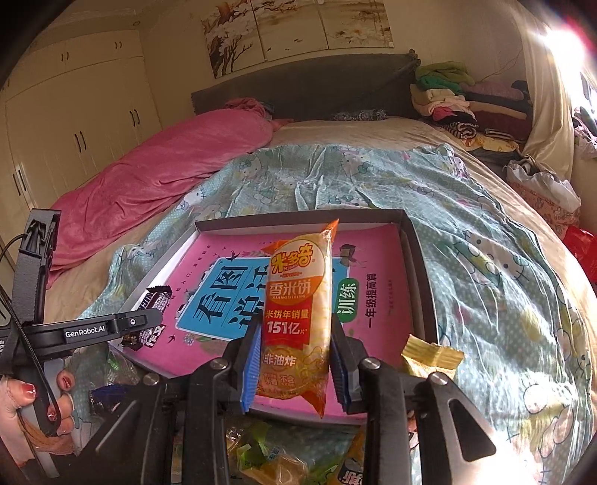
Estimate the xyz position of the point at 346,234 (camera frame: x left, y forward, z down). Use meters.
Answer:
(-0.061, 0.272, -0.033)

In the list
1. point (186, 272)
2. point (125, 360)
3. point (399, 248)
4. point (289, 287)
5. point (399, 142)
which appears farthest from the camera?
point (399, 142)

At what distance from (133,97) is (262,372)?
122.58 inches

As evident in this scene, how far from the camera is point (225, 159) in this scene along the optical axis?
2.470 feet

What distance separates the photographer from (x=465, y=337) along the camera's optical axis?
14.1 centimetres

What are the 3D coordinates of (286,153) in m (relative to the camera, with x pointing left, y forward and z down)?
(0.024, 0.552, -0.280)

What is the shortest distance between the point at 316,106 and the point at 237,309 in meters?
1.925

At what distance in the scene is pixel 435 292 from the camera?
180 millimetres

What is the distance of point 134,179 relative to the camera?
0.524 metres

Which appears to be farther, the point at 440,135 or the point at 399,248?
the point at 440,135

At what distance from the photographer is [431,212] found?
0.965ft

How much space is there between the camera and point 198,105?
1.824m

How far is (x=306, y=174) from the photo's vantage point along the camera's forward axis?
0.494 m

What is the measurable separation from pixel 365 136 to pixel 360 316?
859 mm

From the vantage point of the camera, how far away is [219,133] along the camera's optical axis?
0.738m

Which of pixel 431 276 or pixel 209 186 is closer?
pixel 431 276

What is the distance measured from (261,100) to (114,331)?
2.181m

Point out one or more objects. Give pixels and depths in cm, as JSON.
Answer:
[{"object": "orange rice cracker pack", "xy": [300, 310], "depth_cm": 10.3}]
